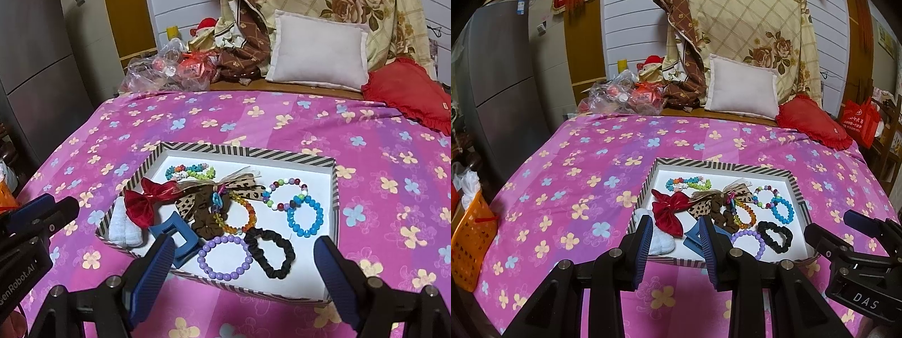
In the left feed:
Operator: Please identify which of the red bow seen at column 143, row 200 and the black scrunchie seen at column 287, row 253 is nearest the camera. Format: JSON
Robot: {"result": "black scrunchie"}
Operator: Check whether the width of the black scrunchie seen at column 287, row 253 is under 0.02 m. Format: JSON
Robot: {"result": false}
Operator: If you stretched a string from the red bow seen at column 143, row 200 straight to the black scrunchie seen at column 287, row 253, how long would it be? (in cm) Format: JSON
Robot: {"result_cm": 22.1}
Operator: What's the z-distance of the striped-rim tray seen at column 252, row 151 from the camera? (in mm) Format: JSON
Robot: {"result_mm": 368}
